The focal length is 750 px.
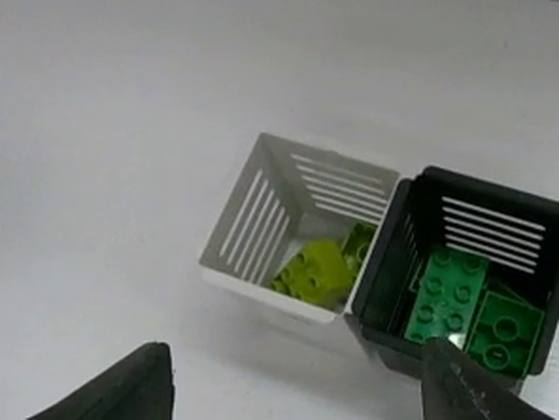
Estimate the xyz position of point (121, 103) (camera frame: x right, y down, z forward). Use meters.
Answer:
(-0.110, -0.074, 0.536)

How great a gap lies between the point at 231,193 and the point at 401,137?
5.97 inches

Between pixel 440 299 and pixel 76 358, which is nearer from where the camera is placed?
pixel 440 299

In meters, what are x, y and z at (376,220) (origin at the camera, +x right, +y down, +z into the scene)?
(0.055, 0.006, 0.422)

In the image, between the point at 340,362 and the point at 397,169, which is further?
the point at 340,362

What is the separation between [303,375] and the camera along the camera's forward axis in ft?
1.402

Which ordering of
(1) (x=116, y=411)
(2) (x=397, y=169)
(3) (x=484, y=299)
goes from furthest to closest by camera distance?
(3) (x=484, y=299) > (2) (x=397, y=169) > (1) (x=116, y=411)

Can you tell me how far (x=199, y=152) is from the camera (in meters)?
0.505

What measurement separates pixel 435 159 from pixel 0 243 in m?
0.295

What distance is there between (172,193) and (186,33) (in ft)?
0.414

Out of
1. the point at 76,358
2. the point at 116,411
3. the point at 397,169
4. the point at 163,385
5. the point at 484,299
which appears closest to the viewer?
the point at 116,411

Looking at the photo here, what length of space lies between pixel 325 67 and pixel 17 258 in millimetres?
242

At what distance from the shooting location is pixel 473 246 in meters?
0.392

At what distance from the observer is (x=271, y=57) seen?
20.50 inches

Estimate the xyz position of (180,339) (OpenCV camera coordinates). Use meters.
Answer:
(-0.060, 0.079, 0.455)

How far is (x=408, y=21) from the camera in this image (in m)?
0.505

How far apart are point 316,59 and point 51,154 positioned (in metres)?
0.195

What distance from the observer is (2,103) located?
0.563 meters

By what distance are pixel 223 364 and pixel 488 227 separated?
0.581ft

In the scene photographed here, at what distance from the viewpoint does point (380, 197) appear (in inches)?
15.20

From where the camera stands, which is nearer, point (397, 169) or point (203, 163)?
point (397, 169)

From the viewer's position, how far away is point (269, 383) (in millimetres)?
430

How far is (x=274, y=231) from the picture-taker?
432 millimetres
